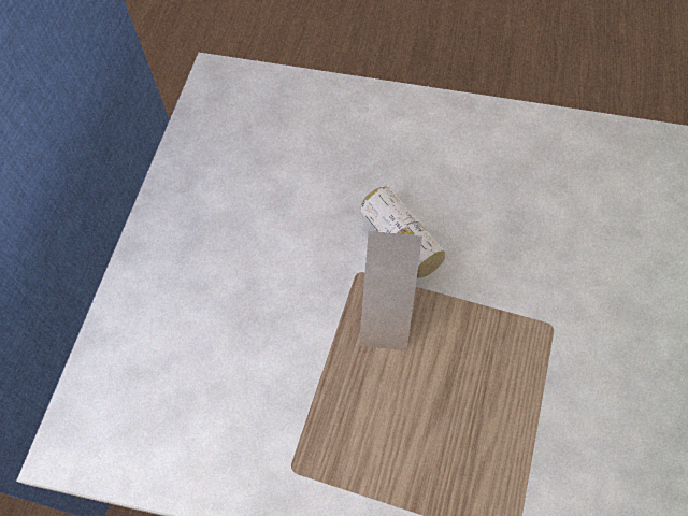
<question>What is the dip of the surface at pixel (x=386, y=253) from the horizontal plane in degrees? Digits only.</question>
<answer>62</answer>
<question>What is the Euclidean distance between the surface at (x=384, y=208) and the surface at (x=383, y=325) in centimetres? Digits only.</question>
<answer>16.7</answer>
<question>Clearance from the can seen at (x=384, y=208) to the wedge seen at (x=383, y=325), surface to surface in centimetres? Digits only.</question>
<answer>1.6</answer>
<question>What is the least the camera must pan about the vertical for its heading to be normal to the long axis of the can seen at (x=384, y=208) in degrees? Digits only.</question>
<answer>55</answer>
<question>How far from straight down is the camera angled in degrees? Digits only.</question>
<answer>28</answer>
